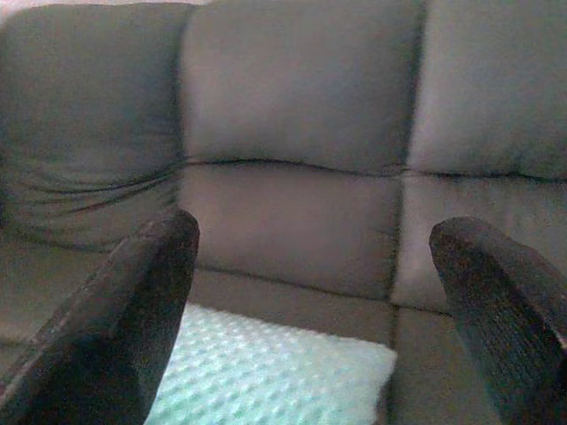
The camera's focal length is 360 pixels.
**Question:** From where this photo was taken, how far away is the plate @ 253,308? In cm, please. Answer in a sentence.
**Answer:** I don't see the plate anywhere in the frame.

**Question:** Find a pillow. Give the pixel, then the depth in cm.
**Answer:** 270,377, 43.7 cm

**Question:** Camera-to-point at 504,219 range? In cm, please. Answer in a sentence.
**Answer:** That's 65.2 cm.

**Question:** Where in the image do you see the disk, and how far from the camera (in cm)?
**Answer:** No disk in view, so I can't say.

